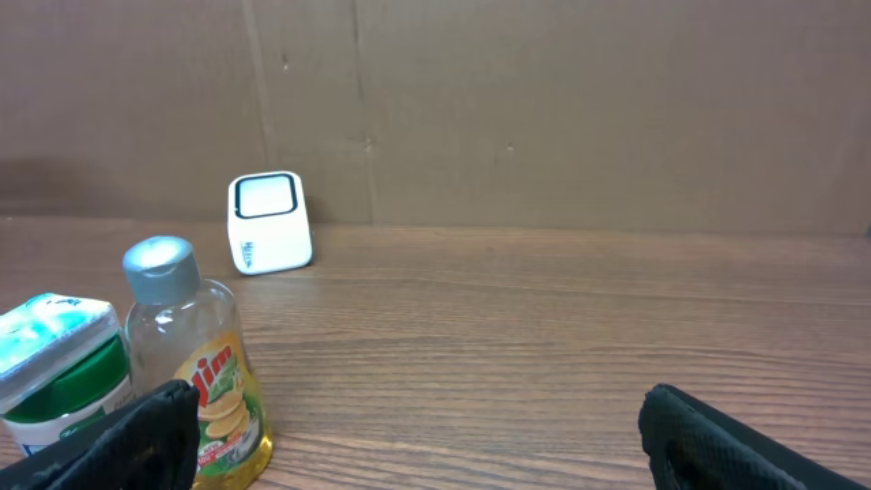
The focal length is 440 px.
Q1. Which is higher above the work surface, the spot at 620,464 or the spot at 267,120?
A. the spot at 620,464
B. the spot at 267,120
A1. B

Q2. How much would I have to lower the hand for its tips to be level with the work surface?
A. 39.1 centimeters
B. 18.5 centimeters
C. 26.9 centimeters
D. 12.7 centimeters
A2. B

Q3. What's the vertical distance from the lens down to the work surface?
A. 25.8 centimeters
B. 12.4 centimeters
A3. A

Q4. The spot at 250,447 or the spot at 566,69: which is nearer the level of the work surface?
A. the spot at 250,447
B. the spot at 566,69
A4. A

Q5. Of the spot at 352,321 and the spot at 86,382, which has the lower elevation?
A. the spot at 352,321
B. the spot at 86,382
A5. A

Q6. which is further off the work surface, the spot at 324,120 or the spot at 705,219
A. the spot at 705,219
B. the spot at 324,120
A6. B

